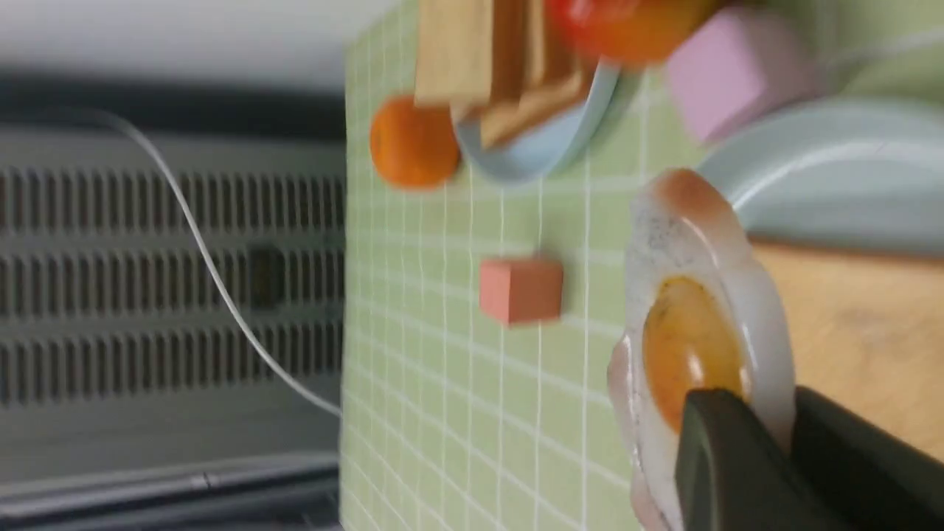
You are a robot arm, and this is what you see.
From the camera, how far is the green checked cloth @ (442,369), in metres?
It's 0.543 m away.

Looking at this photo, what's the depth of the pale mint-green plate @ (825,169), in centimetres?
Around 23.1 cm.

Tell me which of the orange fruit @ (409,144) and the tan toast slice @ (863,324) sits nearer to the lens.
The tan toast slice sits closer.

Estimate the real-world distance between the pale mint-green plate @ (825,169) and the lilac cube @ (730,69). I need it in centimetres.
Just about 4.8 cm.

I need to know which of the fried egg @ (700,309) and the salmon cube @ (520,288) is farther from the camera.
The salmon cube, by depth.

